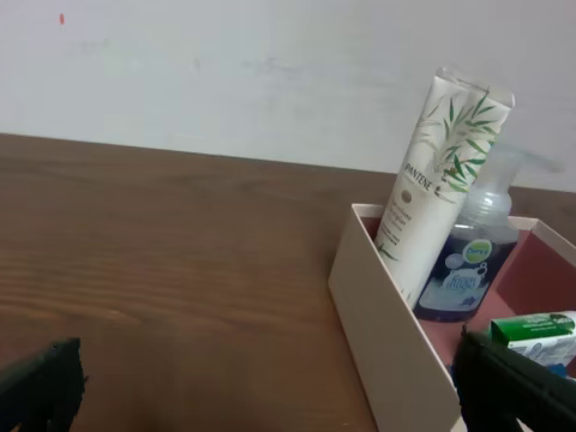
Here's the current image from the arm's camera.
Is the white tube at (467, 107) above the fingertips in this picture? yes
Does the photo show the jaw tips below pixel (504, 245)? yes
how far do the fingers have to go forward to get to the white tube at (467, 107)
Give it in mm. 180 millimetres
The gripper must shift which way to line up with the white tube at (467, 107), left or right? right
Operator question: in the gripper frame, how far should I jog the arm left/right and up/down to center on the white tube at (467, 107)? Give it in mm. right 131 millimetres, up 27 millimetres
